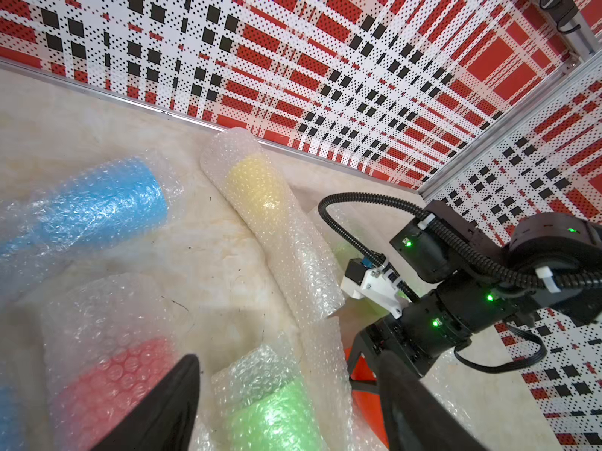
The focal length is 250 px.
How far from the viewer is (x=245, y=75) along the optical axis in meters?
0.502

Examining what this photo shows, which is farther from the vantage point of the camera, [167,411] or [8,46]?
[8,46]

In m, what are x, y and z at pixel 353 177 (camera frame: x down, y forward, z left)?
(-0.121, 0.698, -0.140)

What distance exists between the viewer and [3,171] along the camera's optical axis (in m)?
0.281

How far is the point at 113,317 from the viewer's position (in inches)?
7.64

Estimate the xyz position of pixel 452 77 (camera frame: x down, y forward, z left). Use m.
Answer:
(-0.320, 0.603, -0.348)

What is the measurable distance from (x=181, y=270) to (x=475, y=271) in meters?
0.332

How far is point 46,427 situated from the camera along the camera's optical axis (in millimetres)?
201

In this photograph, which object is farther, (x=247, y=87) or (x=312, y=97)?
(x=312, y=97)

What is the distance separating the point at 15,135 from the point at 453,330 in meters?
0.568

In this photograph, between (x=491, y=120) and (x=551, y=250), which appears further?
(x=491, y=120)

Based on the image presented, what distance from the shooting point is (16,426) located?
0.534ft

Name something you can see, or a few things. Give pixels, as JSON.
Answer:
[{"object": "wrapped red glass", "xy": [117, 386]}, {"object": "wrapped green glass", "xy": [270, 418]}]

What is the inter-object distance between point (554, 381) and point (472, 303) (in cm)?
59.6

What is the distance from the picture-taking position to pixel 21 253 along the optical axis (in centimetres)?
20.9

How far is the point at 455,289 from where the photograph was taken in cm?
26.4

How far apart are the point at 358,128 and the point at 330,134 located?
0.241 ft

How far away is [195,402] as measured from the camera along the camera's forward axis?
9.0 centimetres
